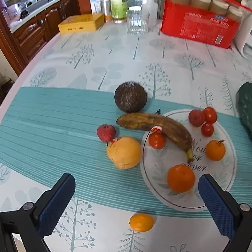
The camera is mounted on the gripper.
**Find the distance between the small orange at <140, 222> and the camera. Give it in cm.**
Maybe 18.1 centimeters.

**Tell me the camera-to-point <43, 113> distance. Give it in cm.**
The camera is 31.6 centimeters from point <43, 113>.

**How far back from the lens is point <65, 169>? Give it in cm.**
Approximately 25.2 centimeters.

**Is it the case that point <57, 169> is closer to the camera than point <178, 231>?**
no

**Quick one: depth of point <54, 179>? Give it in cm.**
Depth: 24.3 centimeters.

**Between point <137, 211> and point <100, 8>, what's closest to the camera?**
Point <137, 211> is closest.

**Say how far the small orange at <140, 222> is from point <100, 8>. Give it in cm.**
They're about 75.0 centimeters apart.

